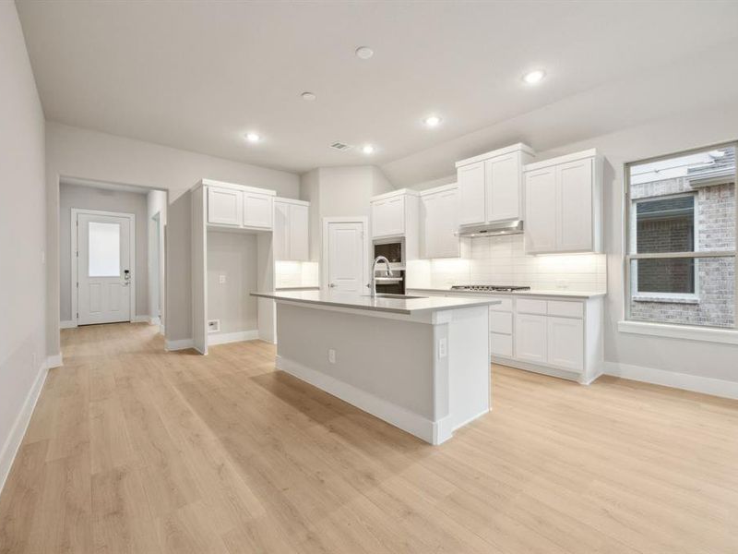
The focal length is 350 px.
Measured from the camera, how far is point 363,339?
292cm

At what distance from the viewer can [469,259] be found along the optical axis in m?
5.31

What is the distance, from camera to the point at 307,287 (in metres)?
6.38

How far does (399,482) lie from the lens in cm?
190

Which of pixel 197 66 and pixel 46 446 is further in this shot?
pixel 197 66

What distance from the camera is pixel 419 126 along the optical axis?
14.9ft

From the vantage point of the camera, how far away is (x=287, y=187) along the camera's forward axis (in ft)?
21.8

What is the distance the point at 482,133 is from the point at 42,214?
17.9ft

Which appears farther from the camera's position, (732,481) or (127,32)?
(127,32)

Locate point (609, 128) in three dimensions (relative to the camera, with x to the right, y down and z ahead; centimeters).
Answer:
(269, -165, 386)

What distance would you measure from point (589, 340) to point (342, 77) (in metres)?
3.66

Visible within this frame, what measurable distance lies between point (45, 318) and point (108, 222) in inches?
177

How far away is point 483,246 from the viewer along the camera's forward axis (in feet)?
16.8

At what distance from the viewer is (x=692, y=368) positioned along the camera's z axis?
3364 millimetres

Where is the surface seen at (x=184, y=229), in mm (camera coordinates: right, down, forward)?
(-2889, -743, 5489)

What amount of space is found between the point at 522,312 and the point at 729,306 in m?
1.83

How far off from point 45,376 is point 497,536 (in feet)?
15.8

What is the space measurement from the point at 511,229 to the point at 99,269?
8614mm

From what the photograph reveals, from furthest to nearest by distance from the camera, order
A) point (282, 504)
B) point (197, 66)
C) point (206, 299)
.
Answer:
point (206, 299) → point (197, 66) → point (282, 504)

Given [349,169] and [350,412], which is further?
[349,169]

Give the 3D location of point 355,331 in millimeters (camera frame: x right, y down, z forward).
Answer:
(-111, 475, 3007)

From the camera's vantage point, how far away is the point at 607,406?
299cm

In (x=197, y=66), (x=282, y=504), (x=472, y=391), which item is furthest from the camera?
(x=197, y=66)
